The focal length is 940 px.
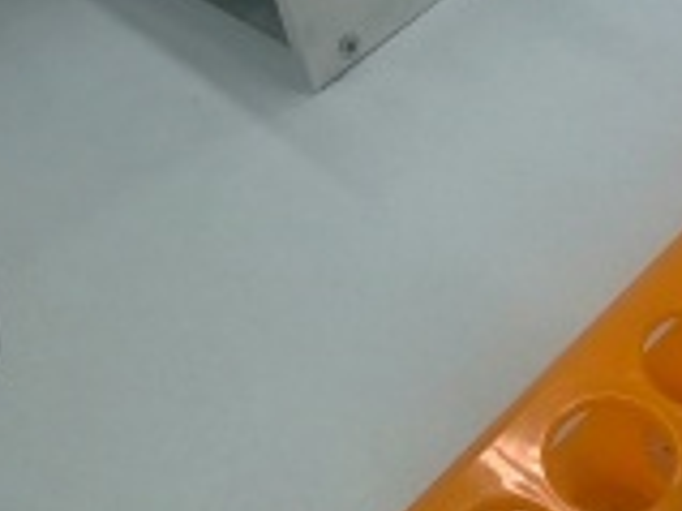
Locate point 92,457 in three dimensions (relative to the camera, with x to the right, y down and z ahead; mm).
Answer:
(-57, 46, 222)

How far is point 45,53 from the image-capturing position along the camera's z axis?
332 mm

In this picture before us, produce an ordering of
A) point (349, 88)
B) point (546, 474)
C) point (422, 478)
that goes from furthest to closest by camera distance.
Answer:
point (349, 88), point (422, 478), point (546, 474)

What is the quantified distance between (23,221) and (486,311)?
0.468ft

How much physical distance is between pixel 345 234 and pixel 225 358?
0.045 metres

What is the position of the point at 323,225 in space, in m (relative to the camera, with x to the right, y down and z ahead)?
(-0.004, -0.008, 0.250)

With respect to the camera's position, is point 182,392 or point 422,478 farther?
point 182,392

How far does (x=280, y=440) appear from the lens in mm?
212

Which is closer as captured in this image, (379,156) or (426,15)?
(379,156)

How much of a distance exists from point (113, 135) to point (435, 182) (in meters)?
0.108

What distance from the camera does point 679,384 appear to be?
0.147 m

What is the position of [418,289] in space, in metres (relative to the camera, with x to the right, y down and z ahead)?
(0.019, 0.008, 0.229)

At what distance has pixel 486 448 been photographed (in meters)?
0.145

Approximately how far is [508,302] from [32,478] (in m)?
0.118

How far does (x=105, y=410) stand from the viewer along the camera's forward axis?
22.9 centimetres

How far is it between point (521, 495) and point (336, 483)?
0.229 ft

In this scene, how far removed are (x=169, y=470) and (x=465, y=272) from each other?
0.083 meters

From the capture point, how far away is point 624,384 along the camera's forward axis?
0.477ft

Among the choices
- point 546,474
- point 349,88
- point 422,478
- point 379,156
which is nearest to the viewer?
point 546,474

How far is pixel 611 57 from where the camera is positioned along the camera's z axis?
26.4cm

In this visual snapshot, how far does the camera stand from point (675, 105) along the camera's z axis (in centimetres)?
24.7

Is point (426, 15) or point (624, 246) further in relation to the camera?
point (426, 15)

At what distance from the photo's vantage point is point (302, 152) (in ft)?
0.883
